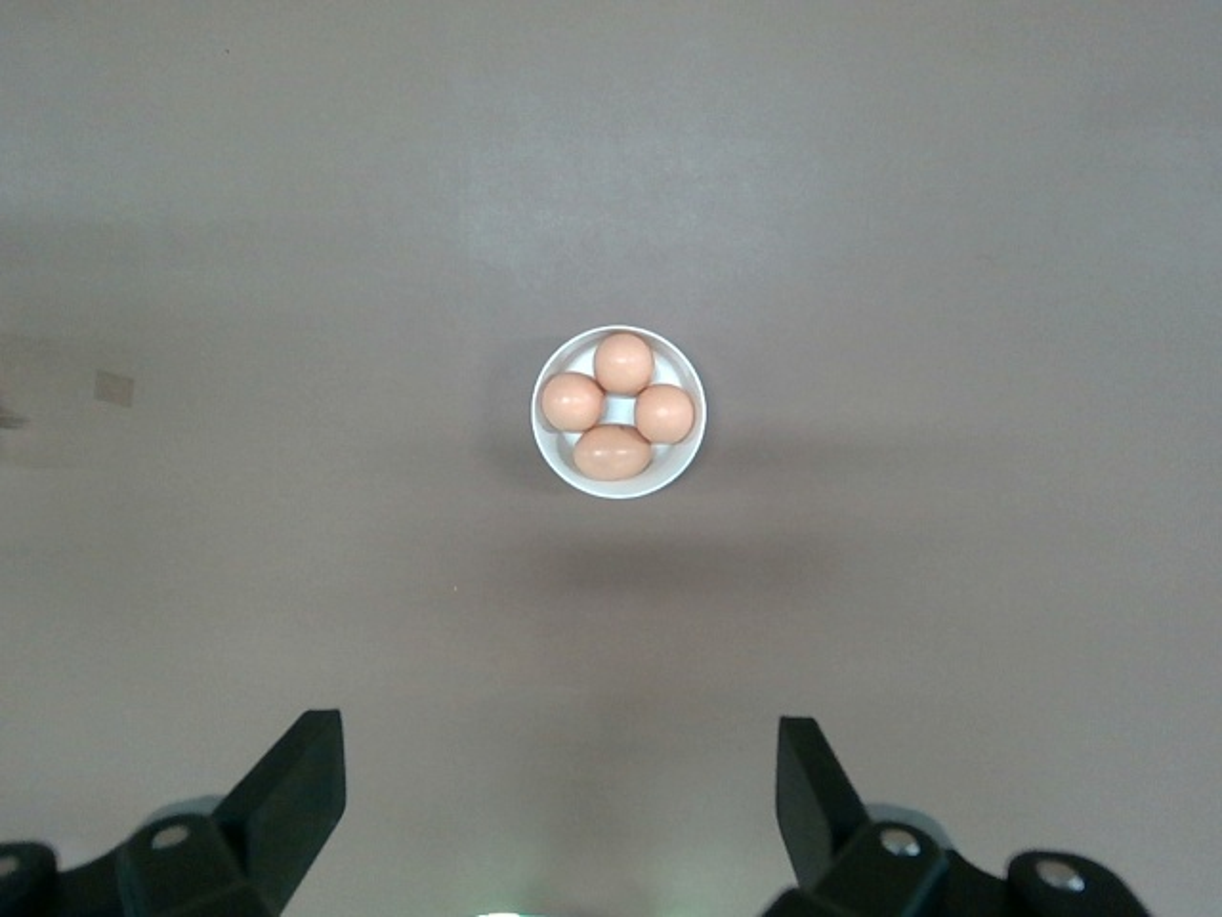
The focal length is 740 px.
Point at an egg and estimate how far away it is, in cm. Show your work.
Location: (608, 453)
Edges: (573, 452), (650, 452)
Apparent span = 650 - 573 = 77 px
Physical span ≈ 5.3 cm
Depth = focal length · physical span / apparent span = 740 · 5.3 / 77 = 50.9 cm
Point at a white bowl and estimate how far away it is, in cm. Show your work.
Location: (575, 358)
Edges: (531, 411), (705, 411)
Apparent span = 705 - 531 = 174 px
Physical span ≈ 12.0 cm
Depth = focal length · physical span / apparent span = 740 · 12.0 / 174 = 51.0 cm
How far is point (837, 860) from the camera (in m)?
0.105
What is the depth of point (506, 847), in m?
0.636
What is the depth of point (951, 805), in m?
0.610
